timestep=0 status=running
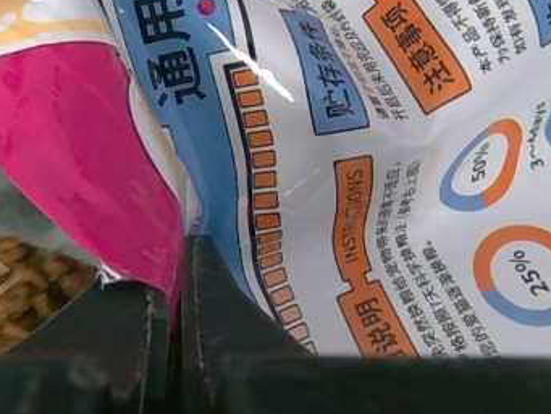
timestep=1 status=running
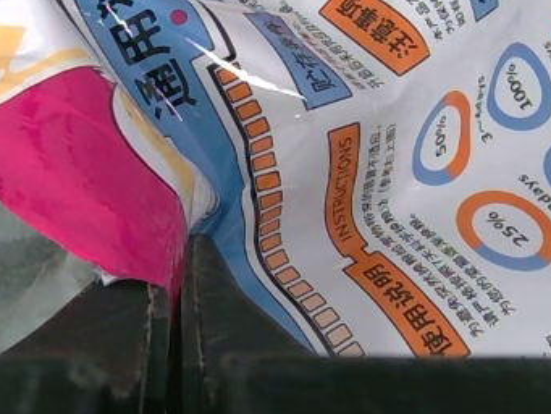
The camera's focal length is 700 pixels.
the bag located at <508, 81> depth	189 mm
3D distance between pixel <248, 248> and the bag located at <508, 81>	90 mm
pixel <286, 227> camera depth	150 mm
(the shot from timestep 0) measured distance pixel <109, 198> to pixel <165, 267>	15 mm
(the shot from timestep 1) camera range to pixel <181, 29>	135 mm
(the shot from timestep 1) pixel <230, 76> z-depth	137 mm
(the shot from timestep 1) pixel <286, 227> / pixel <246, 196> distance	14 mm
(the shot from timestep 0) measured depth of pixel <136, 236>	115 mm
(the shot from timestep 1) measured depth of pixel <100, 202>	111 mm
